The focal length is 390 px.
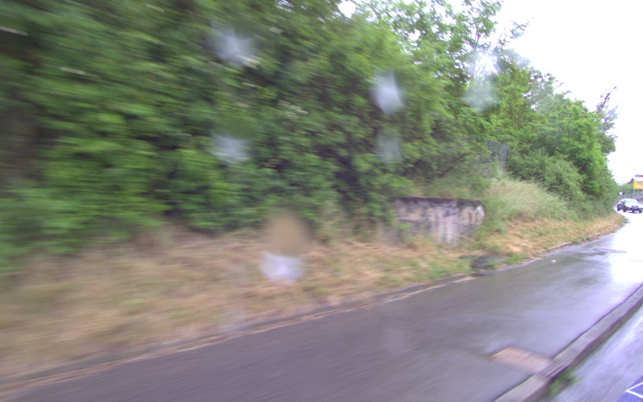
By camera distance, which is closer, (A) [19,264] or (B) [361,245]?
(A) [19,264]

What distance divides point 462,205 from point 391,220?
2.96m

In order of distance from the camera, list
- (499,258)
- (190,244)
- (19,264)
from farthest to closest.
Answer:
(499,258)
(190,244)
(19,264)

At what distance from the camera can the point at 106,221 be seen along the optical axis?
13.6ft

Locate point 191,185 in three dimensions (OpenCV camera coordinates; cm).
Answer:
(-150, -17, 450)

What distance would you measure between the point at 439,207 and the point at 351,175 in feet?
8.46

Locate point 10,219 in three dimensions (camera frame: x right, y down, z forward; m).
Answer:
(-2.76, 0.16, 3.48)

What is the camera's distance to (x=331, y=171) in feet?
23.0

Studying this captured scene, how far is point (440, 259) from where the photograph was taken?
7038 mm

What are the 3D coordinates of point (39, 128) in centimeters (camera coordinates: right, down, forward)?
(-266, -66, 369)

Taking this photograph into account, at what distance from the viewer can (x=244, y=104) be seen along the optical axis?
5.06 meters

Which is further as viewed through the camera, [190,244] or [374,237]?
[374,237]

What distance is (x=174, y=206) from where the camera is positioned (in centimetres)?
473

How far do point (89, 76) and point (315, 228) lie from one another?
3.38m

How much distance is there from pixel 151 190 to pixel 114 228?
0.61 metres

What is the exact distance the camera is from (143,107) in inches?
162

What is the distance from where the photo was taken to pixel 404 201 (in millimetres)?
7648

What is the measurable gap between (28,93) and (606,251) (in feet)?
39.4

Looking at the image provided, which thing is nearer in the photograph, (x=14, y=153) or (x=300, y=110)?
(x=14, y=153)

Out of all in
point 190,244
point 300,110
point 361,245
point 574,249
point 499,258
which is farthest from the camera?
point 574,249

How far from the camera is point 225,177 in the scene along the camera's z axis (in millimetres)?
5001

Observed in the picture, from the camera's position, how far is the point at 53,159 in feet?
12.6

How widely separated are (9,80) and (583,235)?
1444cm
